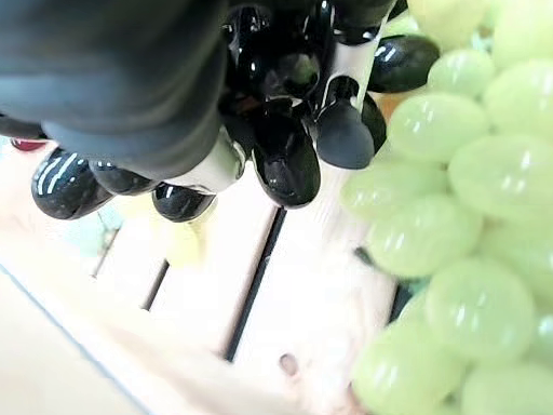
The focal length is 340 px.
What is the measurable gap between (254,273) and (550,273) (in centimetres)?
12.4

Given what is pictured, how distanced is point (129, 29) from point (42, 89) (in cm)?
1.8

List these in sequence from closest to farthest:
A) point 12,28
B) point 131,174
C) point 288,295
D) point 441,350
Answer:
1. point 12,28
2. point 131,174
3. point 441,350
4. point 288,295

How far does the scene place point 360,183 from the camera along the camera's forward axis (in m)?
0.129

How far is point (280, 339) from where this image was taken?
179 mm

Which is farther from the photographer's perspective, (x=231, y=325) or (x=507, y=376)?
(x=231, y=325)

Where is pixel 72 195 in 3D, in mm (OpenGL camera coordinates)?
(-61, 4, -97)

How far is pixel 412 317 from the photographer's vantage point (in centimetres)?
12.7

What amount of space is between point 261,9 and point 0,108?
75mm

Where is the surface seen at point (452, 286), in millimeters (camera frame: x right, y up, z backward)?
(54, -25, -114)

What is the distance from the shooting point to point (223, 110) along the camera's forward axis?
0.354 ft

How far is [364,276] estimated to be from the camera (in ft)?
0.591

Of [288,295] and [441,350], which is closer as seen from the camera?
[441,350]

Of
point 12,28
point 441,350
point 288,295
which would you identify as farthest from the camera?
point 288,295

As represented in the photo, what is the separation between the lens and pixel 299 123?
0.359ft

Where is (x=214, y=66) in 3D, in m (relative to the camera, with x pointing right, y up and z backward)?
(-0.012, 0.027, -0.064)

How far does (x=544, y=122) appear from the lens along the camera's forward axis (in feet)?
0.388

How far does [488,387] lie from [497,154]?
69 millimetres

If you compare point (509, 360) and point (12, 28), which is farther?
point (509, 360)

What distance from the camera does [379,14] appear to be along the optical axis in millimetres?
87

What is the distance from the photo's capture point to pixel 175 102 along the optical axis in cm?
6.0

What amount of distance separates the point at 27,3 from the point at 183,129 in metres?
0.033

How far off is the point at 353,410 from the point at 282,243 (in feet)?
0.280
